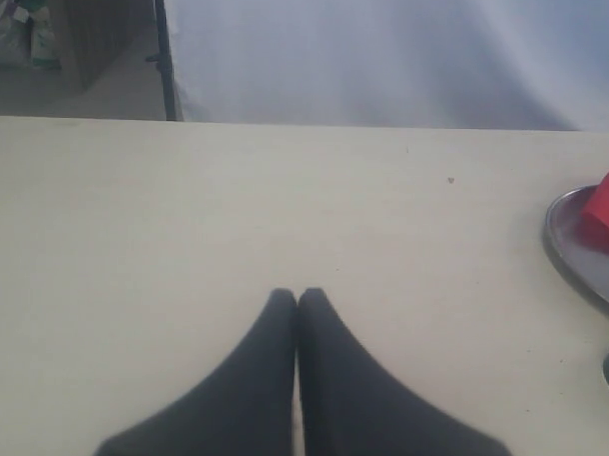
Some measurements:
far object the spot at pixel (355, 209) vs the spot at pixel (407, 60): The spot at pixel (407, 60)
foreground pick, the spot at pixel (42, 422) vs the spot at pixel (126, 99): The spot at pixel (42, 422)
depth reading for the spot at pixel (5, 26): 2.028 metres
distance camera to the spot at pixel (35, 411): 0.309 metres
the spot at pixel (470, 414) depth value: 0.318 metres
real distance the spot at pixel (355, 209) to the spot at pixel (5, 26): 2.163 metres
